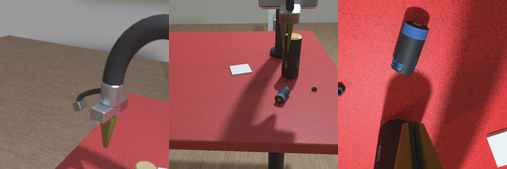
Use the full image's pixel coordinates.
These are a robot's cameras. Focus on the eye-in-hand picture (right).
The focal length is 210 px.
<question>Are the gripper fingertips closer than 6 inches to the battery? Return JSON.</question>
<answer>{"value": true}</answer>
